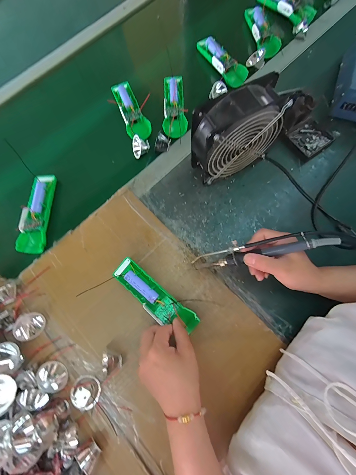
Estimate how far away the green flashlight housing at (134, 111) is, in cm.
49.8
